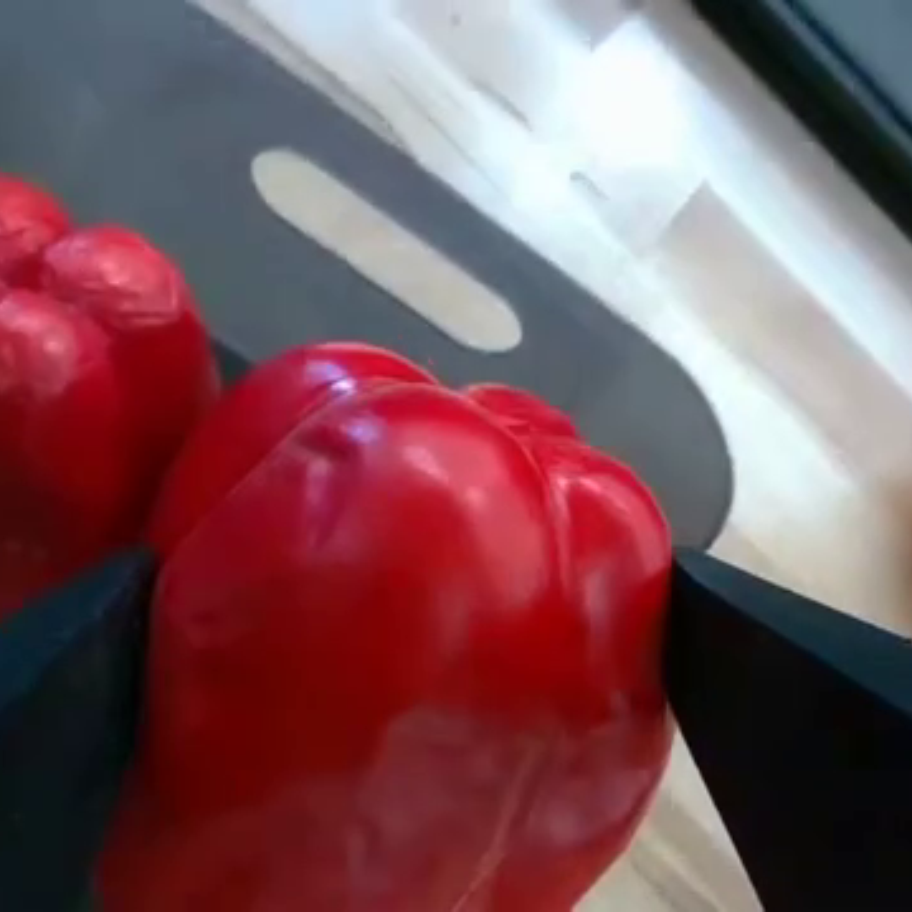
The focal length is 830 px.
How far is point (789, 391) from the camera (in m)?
0.259
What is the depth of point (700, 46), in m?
0.283
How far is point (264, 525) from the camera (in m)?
0.087
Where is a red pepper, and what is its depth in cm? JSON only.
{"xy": [409, 632], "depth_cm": 8.1}
